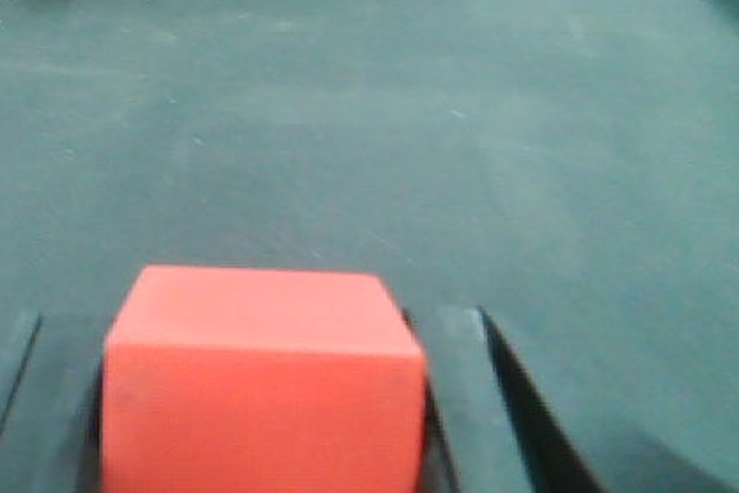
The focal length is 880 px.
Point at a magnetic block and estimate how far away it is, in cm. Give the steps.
Position in the image: (266, 391)
Edges: (103, 425), (422, 425)
Apparent span = 422 - 103 = 319 px
True span ~ 3.3 cm
Distance from the camera = focal length * true span / apparent span = 880 * 3.3 / 319 = 9.1 cm
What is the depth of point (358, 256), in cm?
56.7
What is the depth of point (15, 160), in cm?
67.3
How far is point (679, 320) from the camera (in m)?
0.509
